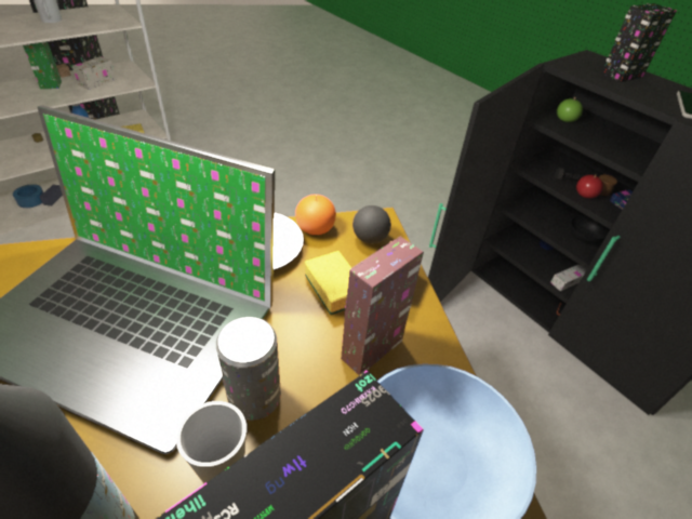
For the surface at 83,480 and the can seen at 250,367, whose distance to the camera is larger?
can seen at 250,367
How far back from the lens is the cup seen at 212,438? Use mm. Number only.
503
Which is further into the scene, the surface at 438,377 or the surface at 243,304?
surface at 243,304
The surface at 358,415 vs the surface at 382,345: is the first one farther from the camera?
no
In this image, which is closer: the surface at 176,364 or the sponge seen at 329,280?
surface at 176,364
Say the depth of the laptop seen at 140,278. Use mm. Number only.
698
